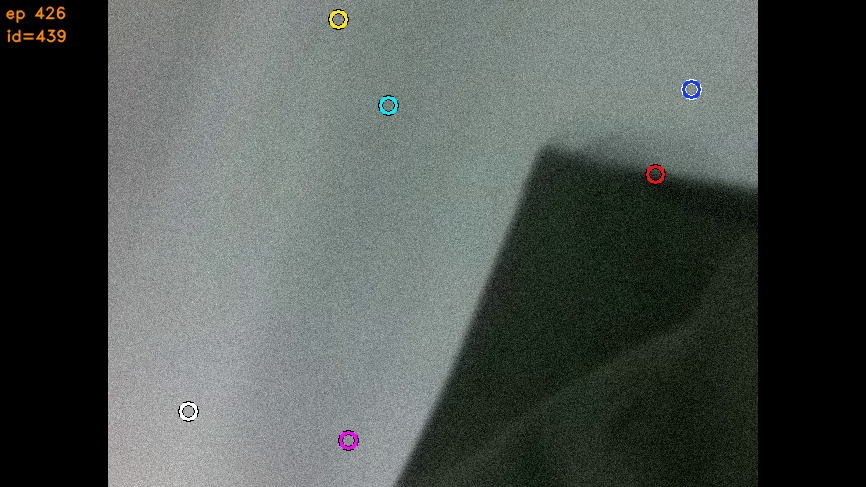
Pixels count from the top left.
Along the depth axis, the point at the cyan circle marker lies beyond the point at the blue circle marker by 131 mm.
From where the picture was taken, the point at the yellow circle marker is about 542 mm away.
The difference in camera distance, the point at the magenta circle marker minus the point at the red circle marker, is 92 mm.
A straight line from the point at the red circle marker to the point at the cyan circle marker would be 170 mm long.
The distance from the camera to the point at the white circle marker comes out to 552 mm.
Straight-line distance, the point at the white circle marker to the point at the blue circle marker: 319 mm.
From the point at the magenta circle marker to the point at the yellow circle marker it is 219 mm.
